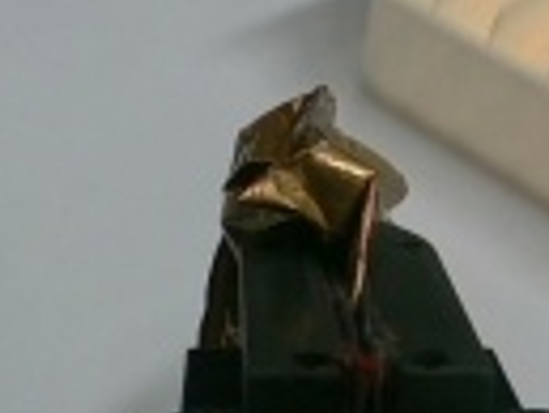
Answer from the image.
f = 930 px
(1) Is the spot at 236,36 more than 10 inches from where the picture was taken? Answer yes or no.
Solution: Yes.
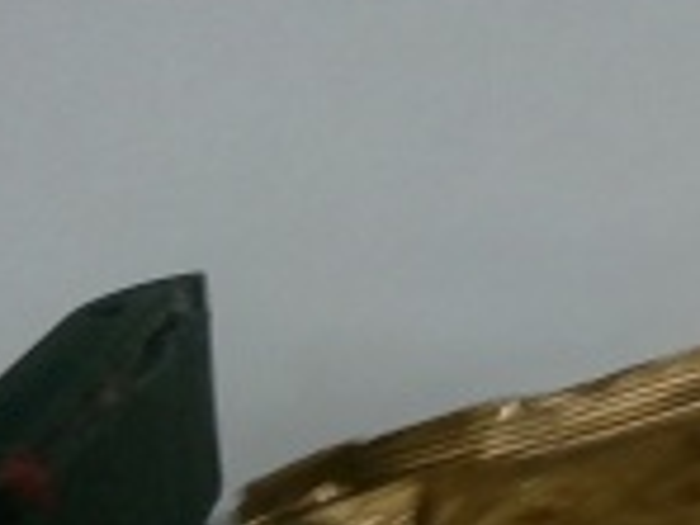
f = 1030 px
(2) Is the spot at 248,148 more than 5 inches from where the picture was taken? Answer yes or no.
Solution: Yes.
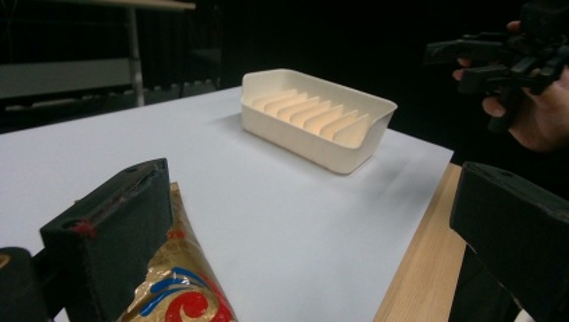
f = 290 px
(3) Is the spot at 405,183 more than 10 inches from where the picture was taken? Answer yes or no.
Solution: Yes.
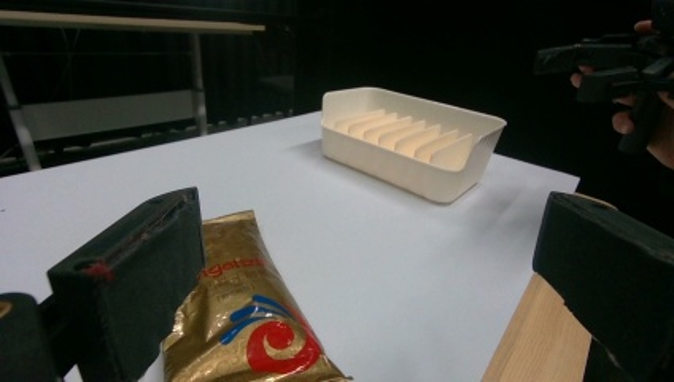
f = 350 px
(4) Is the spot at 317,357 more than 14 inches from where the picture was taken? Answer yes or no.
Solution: No.
